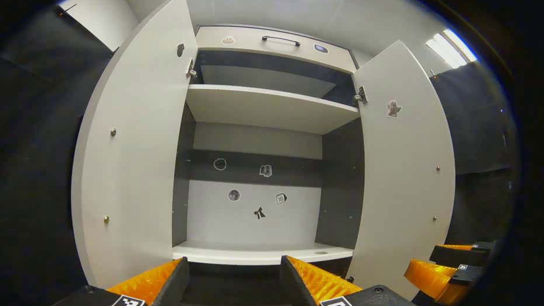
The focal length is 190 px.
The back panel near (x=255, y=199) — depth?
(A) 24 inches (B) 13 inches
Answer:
(A) 24 inches
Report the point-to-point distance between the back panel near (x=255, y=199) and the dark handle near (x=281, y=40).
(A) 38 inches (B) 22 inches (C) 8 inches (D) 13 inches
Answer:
(B) 22 inches
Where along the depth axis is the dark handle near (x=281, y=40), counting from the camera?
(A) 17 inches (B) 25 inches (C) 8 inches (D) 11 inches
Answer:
(A) 17 inches
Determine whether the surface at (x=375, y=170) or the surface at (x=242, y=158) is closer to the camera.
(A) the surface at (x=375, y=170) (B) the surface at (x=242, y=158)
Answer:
(A) the surface at (x=375, y=170)
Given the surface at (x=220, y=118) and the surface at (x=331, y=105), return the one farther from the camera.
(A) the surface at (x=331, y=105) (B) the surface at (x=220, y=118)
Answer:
(B) the surface at (x=220, y=118)
